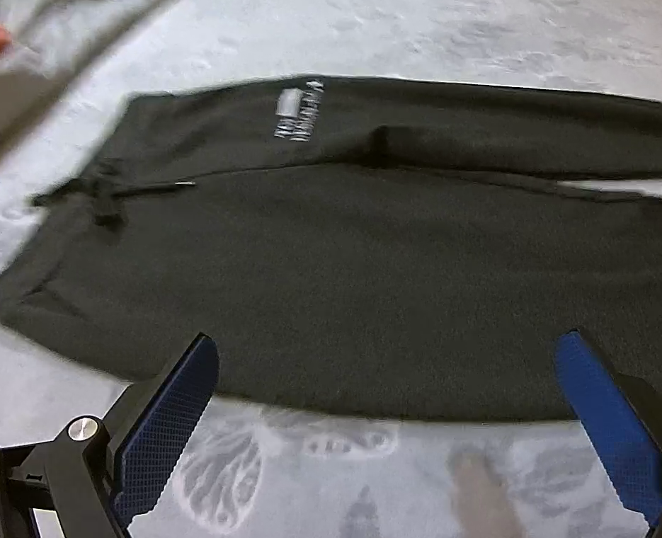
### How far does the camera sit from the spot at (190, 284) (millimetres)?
~258 millimetres

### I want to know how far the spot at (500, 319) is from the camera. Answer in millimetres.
~227 millimetres

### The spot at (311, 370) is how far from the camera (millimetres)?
~221 millimetres

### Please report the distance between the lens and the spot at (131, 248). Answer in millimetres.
~279 millimetres

